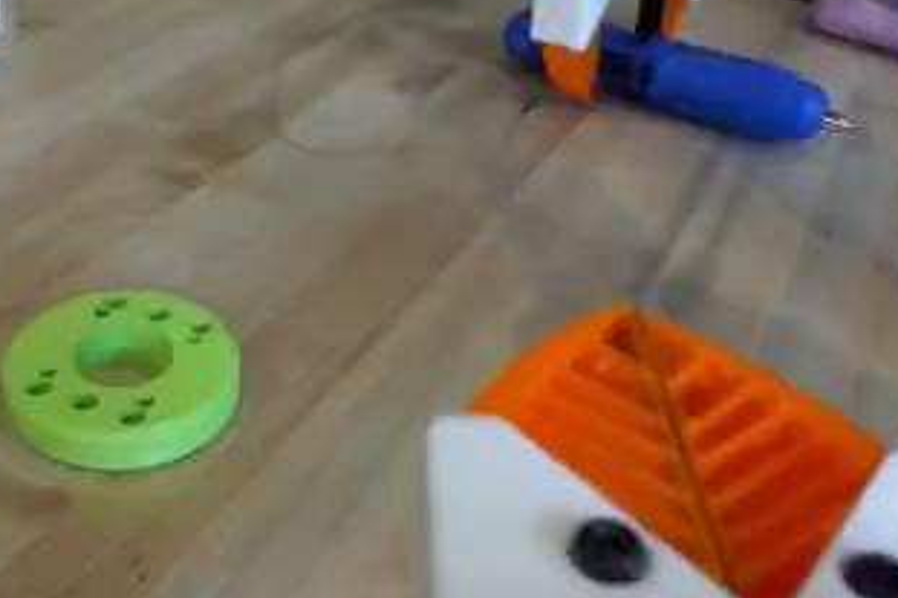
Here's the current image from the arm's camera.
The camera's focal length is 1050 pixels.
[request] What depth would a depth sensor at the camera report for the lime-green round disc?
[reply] Roughly 41.7 cm
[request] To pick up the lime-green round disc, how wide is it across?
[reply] Roughly 8.7 cm
